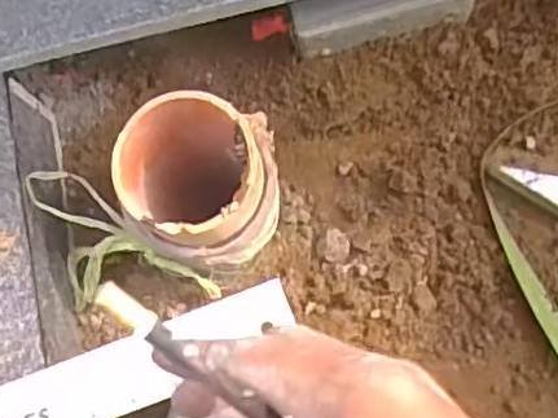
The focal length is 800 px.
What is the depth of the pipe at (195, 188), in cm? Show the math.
Endpoints: (193, 89), (193, 266)
True span ≈ 11.1 cm
Span in pixels = 266 − 89 = 177 px
Distance from the camera = focal length × true span ÷ span in pixels = 800 × 11.1 ÷ 177 = 50.2 cm
